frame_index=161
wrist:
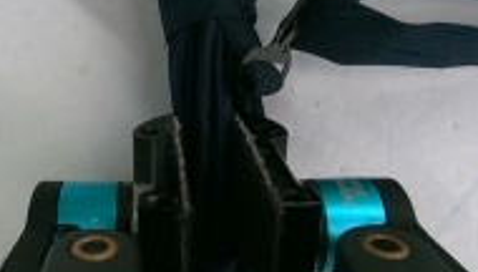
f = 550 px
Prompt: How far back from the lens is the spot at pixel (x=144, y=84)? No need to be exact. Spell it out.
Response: Eleven centimetres

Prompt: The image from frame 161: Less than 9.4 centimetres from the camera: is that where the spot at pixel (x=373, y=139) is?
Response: No

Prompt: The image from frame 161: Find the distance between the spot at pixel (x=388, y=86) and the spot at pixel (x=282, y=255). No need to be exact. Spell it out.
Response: Seven centimetres

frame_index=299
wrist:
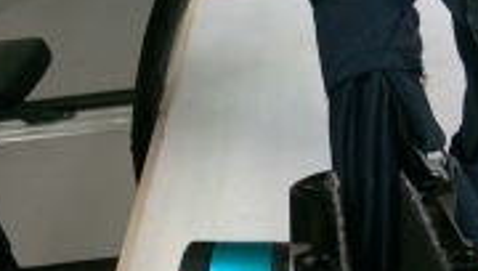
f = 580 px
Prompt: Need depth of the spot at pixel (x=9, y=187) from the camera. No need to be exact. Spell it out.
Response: One hundred fifty-four centimetres

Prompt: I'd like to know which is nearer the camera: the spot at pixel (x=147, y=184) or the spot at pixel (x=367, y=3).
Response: The spot at pixel (x=367, y=3)

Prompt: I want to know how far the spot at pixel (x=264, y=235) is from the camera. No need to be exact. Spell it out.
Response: Thirty-one centimetres

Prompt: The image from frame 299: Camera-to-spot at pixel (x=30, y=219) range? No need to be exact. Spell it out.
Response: One hundred forty-three centimetres

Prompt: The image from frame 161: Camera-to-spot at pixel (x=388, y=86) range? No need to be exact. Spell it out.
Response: Thirteen centimetres

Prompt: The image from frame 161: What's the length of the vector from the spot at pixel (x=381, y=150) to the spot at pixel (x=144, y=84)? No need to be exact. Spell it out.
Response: Five centimetres

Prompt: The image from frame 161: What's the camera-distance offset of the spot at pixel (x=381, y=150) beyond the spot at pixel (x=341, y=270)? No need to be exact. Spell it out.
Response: Six centimetres

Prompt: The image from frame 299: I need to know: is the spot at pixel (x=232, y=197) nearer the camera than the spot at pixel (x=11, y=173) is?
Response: Yes

